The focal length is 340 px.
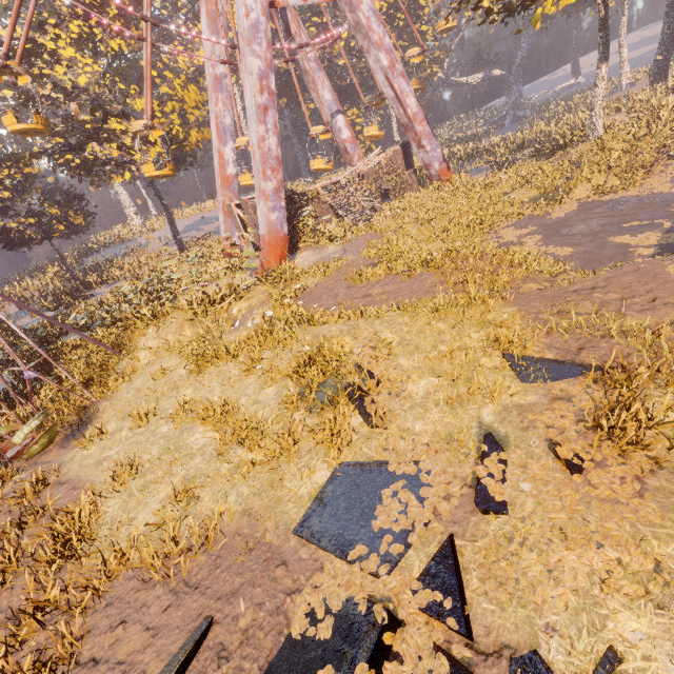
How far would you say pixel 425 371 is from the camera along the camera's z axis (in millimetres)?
6914

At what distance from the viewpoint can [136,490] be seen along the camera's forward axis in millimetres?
6898

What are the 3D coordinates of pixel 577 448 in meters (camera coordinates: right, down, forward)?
(3.22, 1.49, 4.52)

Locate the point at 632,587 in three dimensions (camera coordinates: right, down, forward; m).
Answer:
(2.81, 2.38, 3.21)

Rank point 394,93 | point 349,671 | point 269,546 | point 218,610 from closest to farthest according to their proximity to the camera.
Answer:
point 349,671 < point 218,610 < point 269,546 < point 394,93

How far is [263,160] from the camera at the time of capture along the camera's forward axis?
58.1 feet

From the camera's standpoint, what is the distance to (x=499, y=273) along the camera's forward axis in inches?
404

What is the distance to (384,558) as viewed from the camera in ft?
14.1

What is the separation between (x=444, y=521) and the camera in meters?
4.50

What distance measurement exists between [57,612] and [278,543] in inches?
138

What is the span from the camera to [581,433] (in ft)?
15.5

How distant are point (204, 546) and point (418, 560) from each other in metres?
3.31

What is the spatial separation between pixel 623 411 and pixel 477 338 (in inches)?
100

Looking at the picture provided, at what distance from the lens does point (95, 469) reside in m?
7.99

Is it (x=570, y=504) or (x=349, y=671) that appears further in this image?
(x=570, y=504)

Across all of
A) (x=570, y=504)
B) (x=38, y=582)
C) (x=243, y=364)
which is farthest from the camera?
(x=243, y=364)

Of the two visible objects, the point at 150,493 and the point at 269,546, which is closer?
the point at 269,546

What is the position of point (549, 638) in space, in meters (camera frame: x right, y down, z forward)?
(1.99, 2.83, 3.16)

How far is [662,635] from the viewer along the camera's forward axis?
2.97 m

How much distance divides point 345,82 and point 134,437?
53891 mm

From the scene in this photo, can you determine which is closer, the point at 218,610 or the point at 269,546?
the point at 218,610

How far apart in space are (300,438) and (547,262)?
858 centimetres

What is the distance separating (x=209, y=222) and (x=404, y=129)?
3012 cm
